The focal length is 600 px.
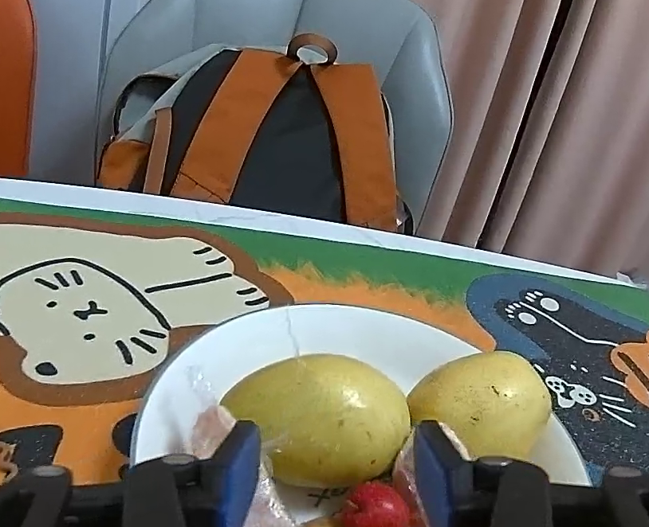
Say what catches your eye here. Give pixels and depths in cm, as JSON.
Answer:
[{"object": "grey chair", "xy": [290, 2], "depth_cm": 79.5}, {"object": "small red fruit", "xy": [375, 501], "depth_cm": 21.1}, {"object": "white plate", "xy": [346, 325], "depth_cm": 31.7}, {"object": "backpack", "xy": [258, 138], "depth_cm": 67.9}]

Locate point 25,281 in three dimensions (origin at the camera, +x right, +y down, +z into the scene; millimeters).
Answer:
(-189, 10, 342)

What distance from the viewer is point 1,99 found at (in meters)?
0.810

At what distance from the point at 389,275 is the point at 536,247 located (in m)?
1.491

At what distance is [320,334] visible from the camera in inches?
12.22

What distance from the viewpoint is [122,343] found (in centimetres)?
31.8

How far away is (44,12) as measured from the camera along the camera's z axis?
869 mm

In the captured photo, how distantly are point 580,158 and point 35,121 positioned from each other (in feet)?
4.712

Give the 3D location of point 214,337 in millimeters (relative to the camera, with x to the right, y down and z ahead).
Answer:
(-53, 35, 280)

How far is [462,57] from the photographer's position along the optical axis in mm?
1484

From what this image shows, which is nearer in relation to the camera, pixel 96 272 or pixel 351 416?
pixel 351 416

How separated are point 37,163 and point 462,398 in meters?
0.975

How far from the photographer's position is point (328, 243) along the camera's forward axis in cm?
45.8

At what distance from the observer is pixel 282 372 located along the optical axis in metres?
0.241

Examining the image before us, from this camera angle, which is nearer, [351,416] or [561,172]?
[351,416]

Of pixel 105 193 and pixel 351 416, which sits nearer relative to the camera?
pixel 351 416

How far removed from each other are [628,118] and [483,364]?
161.1 cm

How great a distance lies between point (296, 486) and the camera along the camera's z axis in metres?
0.233
